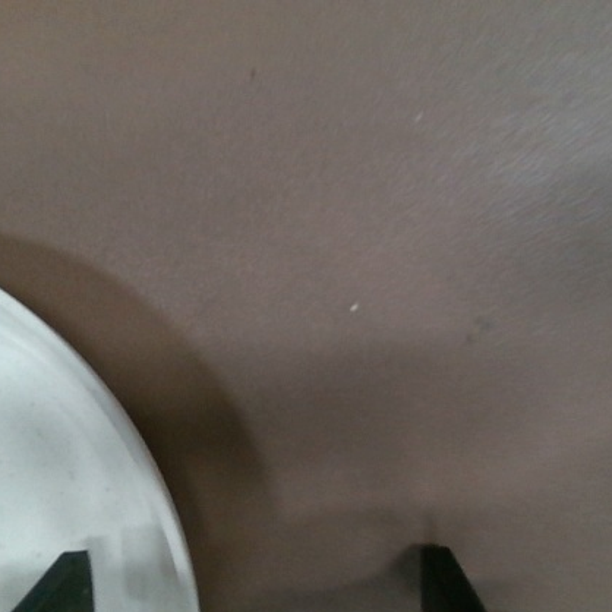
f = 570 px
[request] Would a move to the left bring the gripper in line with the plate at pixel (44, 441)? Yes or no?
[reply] Yes.
